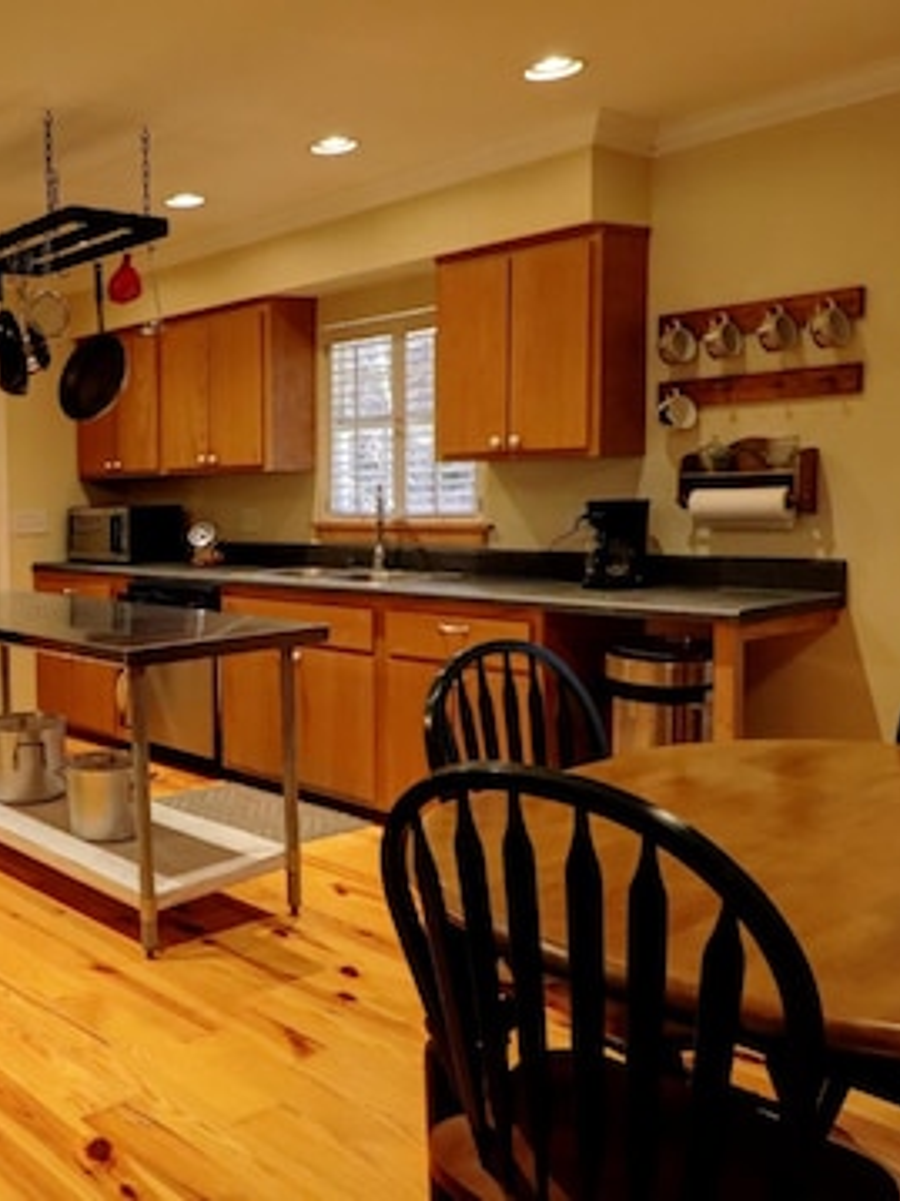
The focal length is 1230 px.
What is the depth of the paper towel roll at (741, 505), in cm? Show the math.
Edges: (685, 510), (794, 510)
Physical span ≈ 32.4 cm
Span in pixels = 794 - 685 = 109 px
Distance = focal length · physical span / span in pixels = 1230 · 32.4 / 109 = 365.6 cm
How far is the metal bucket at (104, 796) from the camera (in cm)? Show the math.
Edges: (100, 749), (100, 844)
Physical span ≈ 27.5 cm
Span in pixels = 844 - 749 = 95 px
Distance = focal length · physical span / span in pixels = 1230 · 27.5 / 95 = 356.1 cm
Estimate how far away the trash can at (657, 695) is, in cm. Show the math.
Edges: (651, 637), (650, 747)
Physical span ≈ 31.0 cm
Span in pixels = √((651 - 650)² + (747 - 637)²) = 110 px
Distance = focal length · physical span / span in pixels = 1230 · 31.0 / 110 = 346.6 cm
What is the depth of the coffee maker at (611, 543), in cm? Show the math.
Edges: (615, 498), (615, 588)
Physical span ≈ 29.5 cm
Span in pixels = 588 - 498 = 90 px
Distance = focal length · physical span / span in pixels = 1230 · 29.5 / 90 = 403.2 cm
